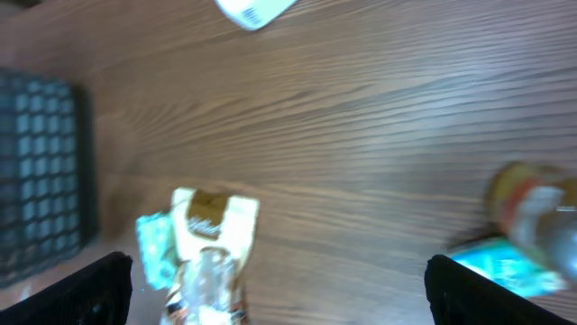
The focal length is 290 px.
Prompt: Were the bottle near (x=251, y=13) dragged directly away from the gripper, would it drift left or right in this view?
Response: Left.

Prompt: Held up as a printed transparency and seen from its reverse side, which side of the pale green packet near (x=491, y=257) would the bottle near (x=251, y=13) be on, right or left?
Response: Right.

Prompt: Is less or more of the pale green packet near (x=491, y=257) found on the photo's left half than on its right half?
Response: Less.

